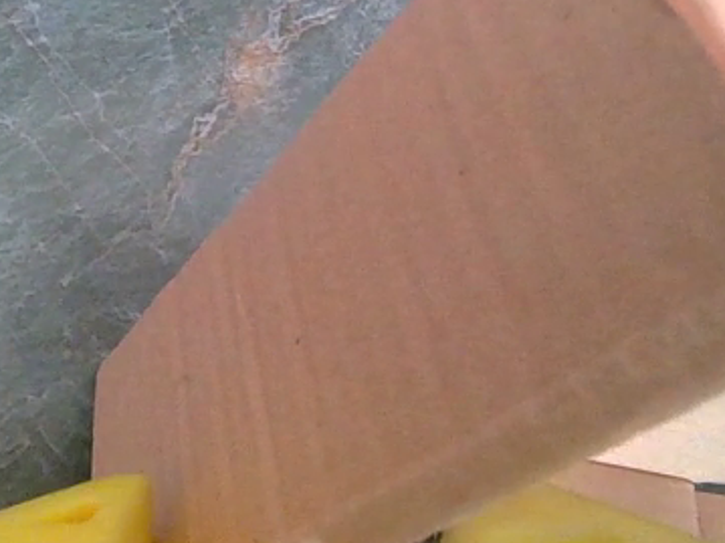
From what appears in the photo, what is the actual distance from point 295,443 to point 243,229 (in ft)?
0.091

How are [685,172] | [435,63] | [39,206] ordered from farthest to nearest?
[39,206], [435,63], [685,172]

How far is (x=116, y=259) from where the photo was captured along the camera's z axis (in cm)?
12.8

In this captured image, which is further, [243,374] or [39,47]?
[39,47]

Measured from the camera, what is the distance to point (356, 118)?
0.259 ft

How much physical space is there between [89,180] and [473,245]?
8.4 cm

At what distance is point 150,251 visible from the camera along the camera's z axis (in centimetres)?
13.2

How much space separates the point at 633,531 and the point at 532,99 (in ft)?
0.135

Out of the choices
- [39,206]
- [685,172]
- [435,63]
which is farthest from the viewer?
[39,206]

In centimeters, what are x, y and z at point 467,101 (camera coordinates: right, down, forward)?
(0.9, -1.4, 6.7)

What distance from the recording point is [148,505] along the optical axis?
90mm

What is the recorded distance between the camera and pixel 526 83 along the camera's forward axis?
0.062m

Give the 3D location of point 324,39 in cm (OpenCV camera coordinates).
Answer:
(-0.8, -4.7, 15.7)

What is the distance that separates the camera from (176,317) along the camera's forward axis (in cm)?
10.2

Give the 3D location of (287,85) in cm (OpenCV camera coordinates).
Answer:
(-1.4, -3.6, 15.1)

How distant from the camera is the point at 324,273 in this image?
78 millimetres

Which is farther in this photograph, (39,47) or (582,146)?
(39,47)

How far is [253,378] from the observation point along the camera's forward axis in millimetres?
84

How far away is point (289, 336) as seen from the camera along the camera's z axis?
8.0cm

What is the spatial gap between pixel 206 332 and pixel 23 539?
3.1 centimetres

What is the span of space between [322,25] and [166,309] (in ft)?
0.254

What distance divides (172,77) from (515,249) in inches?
3.73
